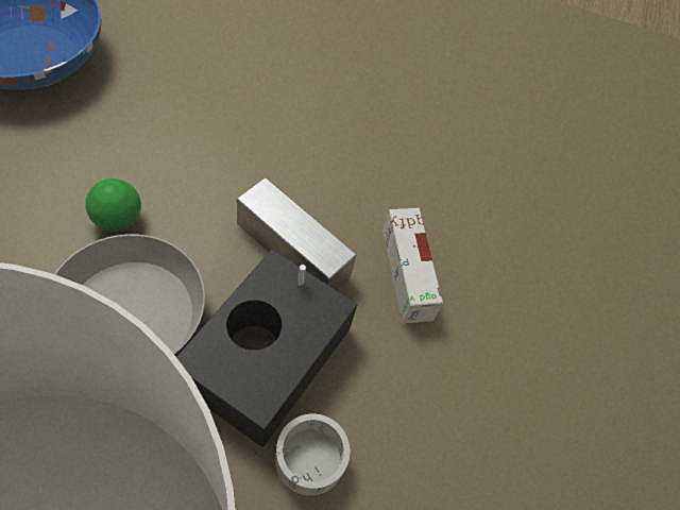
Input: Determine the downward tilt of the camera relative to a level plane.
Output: About 58 deg
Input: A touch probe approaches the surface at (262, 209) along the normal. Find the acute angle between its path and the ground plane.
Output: About 90 deg
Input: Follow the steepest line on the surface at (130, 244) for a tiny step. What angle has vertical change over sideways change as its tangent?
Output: About 71 deg
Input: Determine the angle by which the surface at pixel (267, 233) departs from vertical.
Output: About 1 deg
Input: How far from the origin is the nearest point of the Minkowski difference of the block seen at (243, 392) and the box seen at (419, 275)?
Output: About 0.040 m
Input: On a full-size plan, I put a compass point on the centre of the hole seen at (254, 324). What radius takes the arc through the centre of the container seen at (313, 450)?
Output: About 0.087 m
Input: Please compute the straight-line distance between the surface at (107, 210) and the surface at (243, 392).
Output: About 0.173 m
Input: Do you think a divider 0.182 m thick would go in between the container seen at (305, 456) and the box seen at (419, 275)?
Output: No
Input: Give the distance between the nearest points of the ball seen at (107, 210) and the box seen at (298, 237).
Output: About 0.072 m
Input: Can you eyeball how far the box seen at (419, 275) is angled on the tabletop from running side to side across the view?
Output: About 82 deg
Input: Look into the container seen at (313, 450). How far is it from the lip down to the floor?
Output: About 0.021 m
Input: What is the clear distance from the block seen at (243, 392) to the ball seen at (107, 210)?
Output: About 0.104 m
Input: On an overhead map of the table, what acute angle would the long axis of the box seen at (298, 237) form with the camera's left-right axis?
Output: About 42 deg
